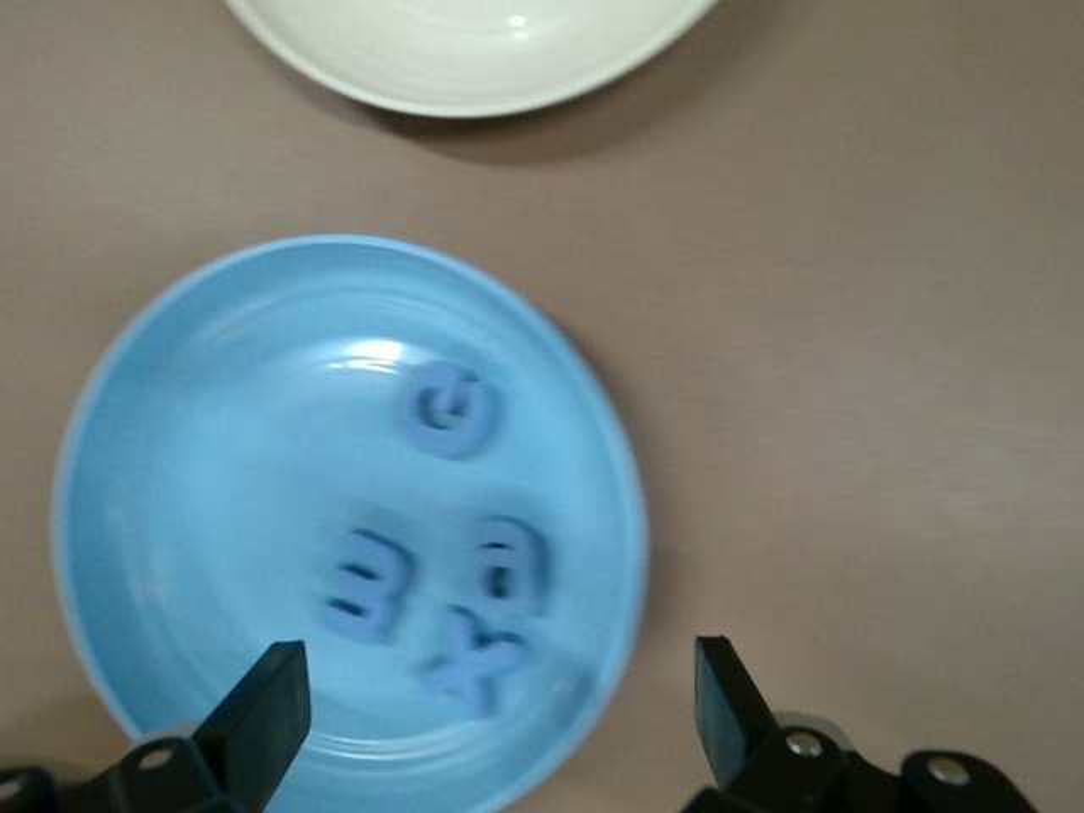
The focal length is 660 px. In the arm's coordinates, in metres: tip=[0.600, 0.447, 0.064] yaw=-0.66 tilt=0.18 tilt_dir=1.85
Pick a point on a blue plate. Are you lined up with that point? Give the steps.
Blue plate: at (341, 447)
Spot straight below the gripper: (537, 584)
Gap right in the picture ~ -0.072 m
Gap up in the picture ~ 0.045 m
Picture right, in the arm's axes = (cos(yaw), sin(yaw)) = (cos(-0.66), sin(-0.66)) = (0.790, -0.613)
Picture up, in the arm's axes = (-sin(yaw), cos(yaw)) = (0.613, 0.790)
Move = gap right * picture right + gap up * picture up = -0.072 * (0.790, -0.613) + 0.045 * (0.613, 0.790) = (-0.029, 0.080) m
New position = tip + move = (0.600, 0.447) + (-0.029, 0.080) = (0.571, 0.527) m
Length of the move = sqrt((-0.029)**2 + 0.080**2) = 0.085 m
Lined up (within 0.02 m)? 0.085 >= 0.02, so no
